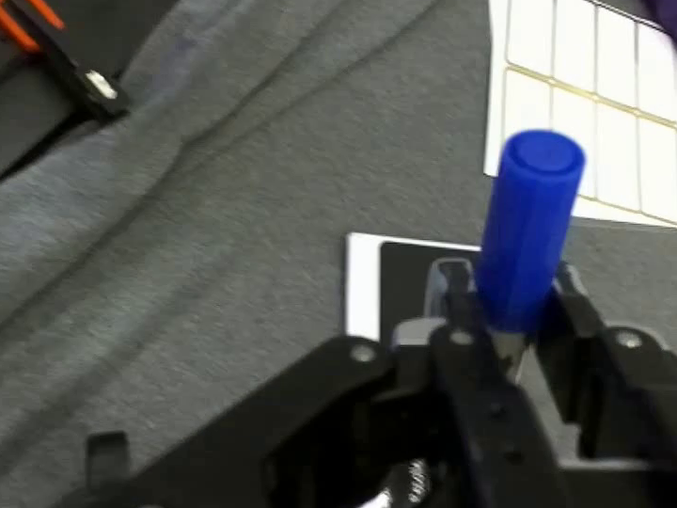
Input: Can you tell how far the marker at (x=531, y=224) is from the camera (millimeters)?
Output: 139 millimeters
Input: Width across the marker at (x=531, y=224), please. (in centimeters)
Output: 1.7 centimeters
